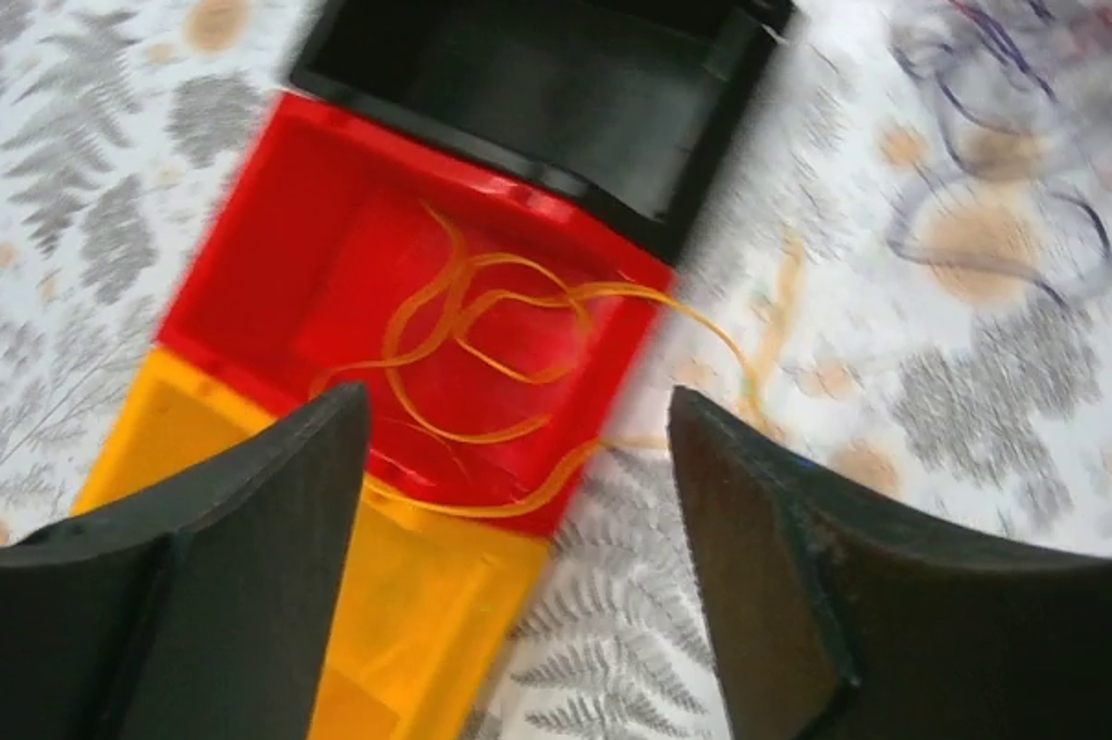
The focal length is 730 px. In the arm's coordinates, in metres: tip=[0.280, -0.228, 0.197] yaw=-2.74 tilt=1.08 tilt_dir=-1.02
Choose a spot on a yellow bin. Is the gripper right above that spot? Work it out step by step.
Yellow bin: at (435, 584)
Going straight down, the gripper lands at: (629, 429)
Error right in the picture ≈ -0.089 m
Error up in the picture ≈ -0.070 m
Picture right, in the arm's axes = (cos(yaw), sin(yaw)) = (cos(-2.74), sin(-2.74)) = (-0.920, -0.391)
Picture up, in the arm's axes = (-sin(yaw), cos(yaw)) = (0.391, -0.920)
Move = error right × picture right + error up × picture up = -0.089 × (-0.920, -0.391) + (-0.070) × (0.391, -0.920) = (0.055, 0.099) m
New position = tip + move = (0.280, -0.228) + (0.055, 0.099) = (0.335, -0.129) m
Length of the move = √(0.055² + 0.099²) = 0.113 m
Lined up (within 0.02 m)? 0.113 ≥ 0.02, so no
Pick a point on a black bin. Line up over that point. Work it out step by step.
Black bin: at (553, 28)
Going straight down, the gripper lands at: (629, 429)
Error right in the picture ≈ -0.033 m
Error up in the picture ≈ 0.194 m
Picture right, in the arm's axes = (cos(yaw), sin(yaw)) = (cos(-2.74), sin(-2.74)) = (-0.920, -0.391)
Picture up, in the arm's axes = (-sin(yaw), cos(yaw)) = (0.391, -0.920)
Move = error right × picture right + error up × picture up = -0.033 × (-0.920, -0.391) + 0.194 × (0.391, -0.920) = (0.106, -0.166) m
New position = tip + move = (0.280, -0.228) + (0.106, -0.166) = (0.386, -0.394) m
Length of the move = √(0.106² + (-0.166)²) = 0.197 m
Lined up before the move (within 0.02 m)? 0.197 ≥ 0.02, so no
